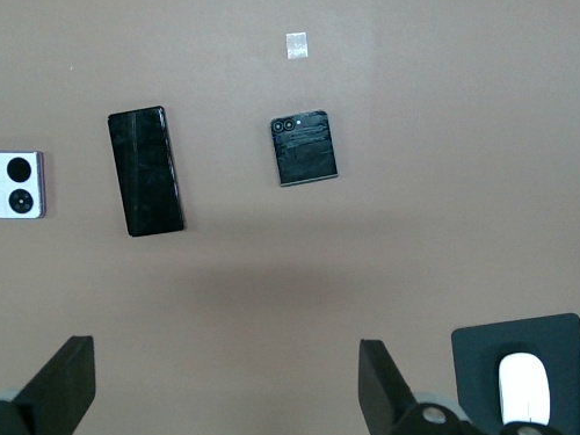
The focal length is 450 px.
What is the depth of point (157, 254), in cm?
57.9
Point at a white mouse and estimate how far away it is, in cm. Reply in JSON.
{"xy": [522, 374], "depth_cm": 55.9}
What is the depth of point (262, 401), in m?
0.598
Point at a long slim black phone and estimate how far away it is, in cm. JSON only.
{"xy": [140, 139], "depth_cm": 55.3}
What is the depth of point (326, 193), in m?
0.560
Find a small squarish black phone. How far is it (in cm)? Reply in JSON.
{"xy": [303, 142], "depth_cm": 54.7}
